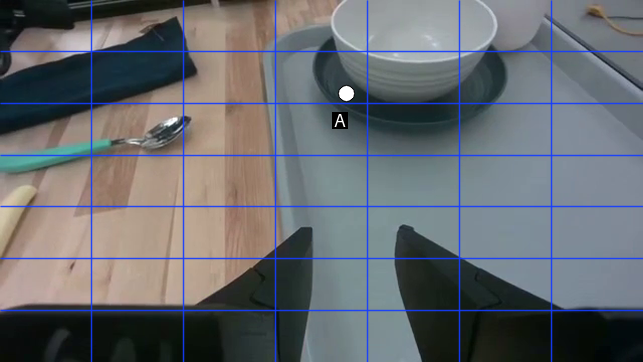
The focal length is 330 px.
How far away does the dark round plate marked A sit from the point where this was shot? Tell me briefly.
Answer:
353 mm or so.
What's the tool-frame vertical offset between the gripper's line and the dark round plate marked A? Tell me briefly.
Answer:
22 mm up relative to the gripper axis.
